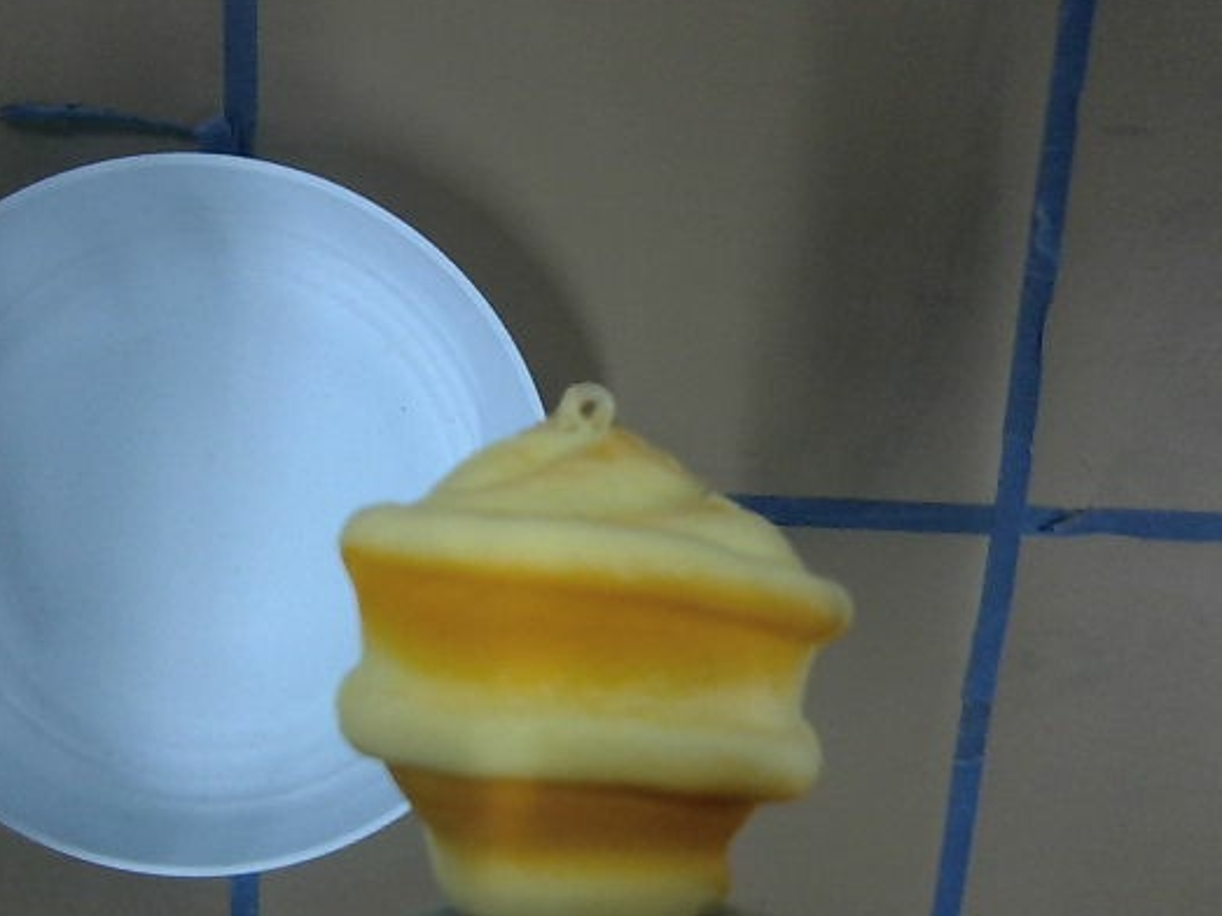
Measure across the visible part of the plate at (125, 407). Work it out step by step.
Physical span ~ 20.7 cm
Opposite edges: (39, 840), (271, 164)
Apparent span = sqrt((271 - 39)**2 + (840 - 164)**2) = 715 px
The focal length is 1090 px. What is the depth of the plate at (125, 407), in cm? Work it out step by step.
Distance = focal length * physical span / apparent span = 1090 * 20.7 / 715 = 31.6 cm
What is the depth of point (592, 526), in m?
0.119
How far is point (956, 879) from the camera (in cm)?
37.8
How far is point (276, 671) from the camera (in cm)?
36.4
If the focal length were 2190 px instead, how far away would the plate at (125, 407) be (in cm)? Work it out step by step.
Distance = focal length * physical span / apparent span = 2190 * 20.7 / 715 = 63.4 cm
